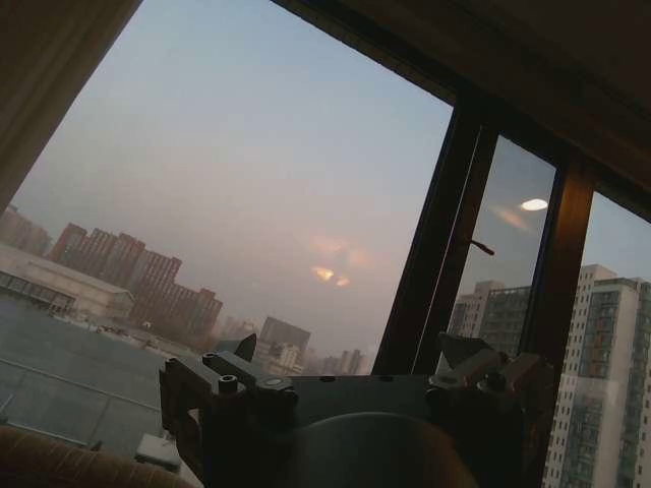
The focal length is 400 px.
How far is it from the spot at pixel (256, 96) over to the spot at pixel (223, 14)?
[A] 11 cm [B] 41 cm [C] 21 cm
[C]
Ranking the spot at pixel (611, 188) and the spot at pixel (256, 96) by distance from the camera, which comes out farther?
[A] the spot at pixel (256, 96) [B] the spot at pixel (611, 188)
[B]
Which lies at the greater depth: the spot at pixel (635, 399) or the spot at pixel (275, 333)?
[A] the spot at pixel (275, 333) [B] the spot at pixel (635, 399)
[B]
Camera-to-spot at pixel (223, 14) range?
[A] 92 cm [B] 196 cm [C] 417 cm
[A]
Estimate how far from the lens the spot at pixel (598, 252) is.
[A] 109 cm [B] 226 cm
[A]
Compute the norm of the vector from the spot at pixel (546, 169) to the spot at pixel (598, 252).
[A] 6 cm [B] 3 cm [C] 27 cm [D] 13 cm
[C]
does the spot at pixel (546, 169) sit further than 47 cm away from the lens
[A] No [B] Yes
[B]
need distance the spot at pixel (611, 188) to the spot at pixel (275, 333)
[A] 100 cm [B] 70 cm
[A]
